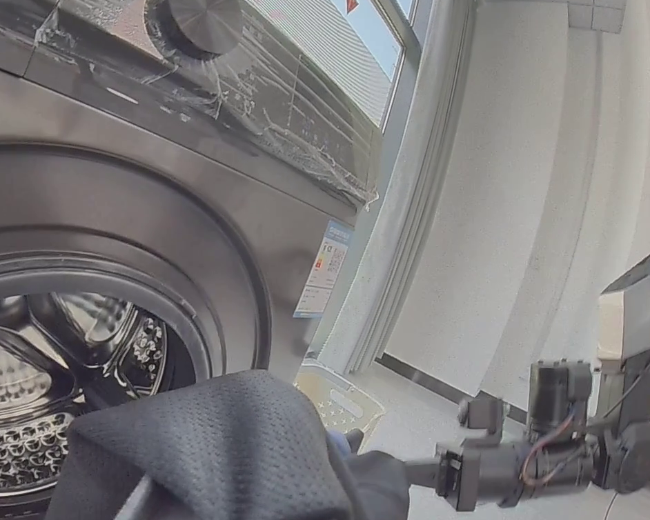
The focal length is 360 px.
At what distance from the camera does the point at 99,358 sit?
0.54m

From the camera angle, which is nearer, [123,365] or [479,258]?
[123,365]

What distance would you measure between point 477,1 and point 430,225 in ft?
5.83

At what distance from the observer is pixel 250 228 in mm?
292

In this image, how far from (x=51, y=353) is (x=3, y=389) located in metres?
0.10

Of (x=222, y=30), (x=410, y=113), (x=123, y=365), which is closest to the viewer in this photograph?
(x=222, y=30)

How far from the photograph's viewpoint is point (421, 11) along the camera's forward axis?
201.1 cm

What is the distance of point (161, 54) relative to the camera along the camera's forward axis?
0.17 metres

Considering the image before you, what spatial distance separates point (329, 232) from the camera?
39.4cm

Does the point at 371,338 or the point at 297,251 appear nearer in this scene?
the point at 297,251

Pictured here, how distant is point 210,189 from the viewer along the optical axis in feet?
0.80

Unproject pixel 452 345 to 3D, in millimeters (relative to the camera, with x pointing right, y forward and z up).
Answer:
(852, 2397, -563)

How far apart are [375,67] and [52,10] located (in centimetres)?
204.5

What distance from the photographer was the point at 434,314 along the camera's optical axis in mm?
2461

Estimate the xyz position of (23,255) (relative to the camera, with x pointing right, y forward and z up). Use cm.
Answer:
(-16.6, 15.4, -0.2)

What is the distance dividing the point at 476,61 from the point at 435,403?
230.8 centimetres

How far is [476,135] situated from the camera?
2.40m
